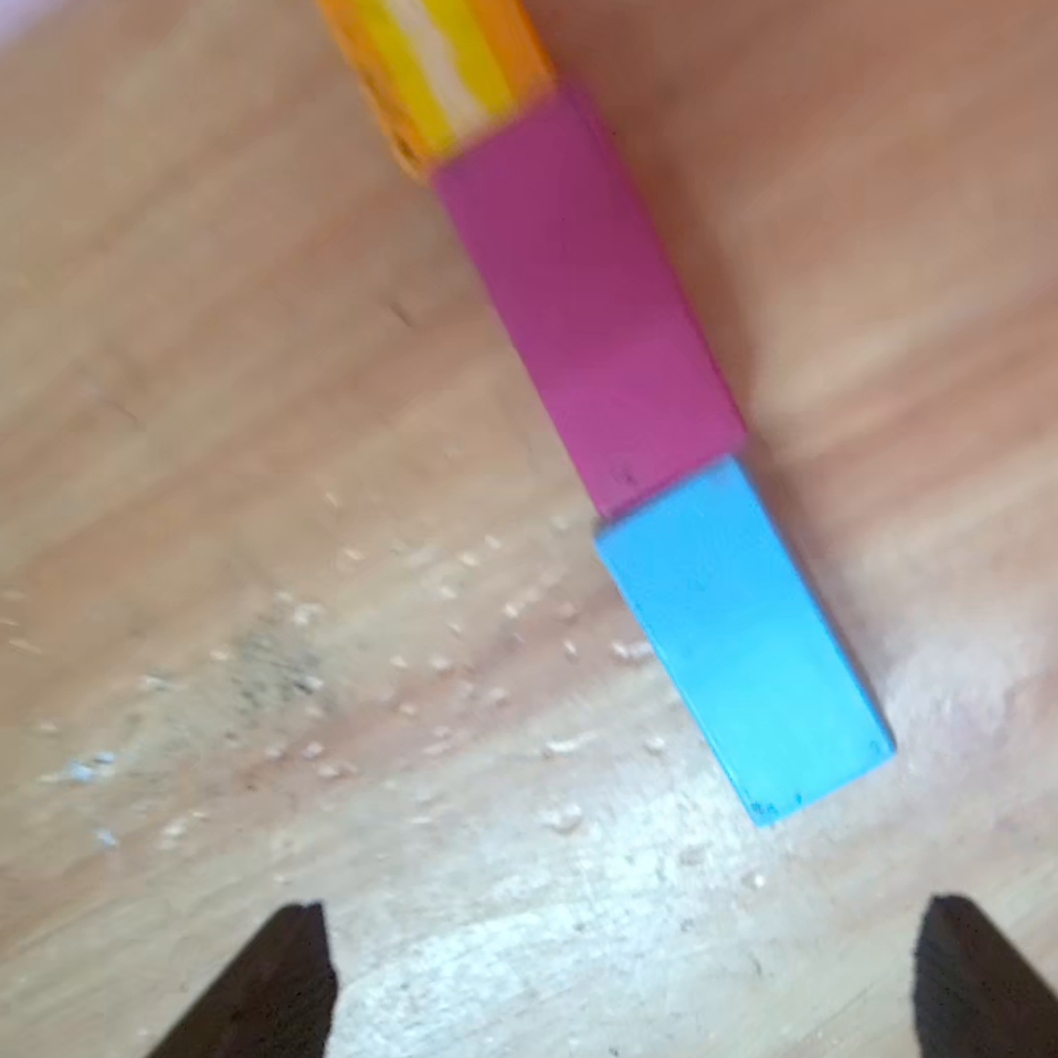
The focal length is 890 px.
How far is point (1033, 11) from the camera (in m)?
0.147
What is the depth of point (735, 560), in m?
0.149
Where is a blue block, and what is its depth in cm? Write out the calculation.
Location: (711, 581)
Endpoints: (661, 494), (828, 793)
Apparent size = √((828 − 661)² + (793 − 494)²) = 342 px
Actual size ≈ 5.7 cm
Distance from the camera = focal length × actual size / apparent size = 890 × 5.7 / 342 = 14.8 cm
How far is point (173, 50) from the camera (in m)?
0.156
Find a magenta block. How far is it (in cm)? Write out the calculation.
Location: (535, 190)
Endpoints: (512, 340), (667, 263)
Apparent size = √((667 − 512)² + (340 − 263)²) = 173 px
Actual size ≈ 2.8 cm
Distance from the camera = focal length × actual size / apparent size = 890 × 2.8 / 173 = 14.4 cm
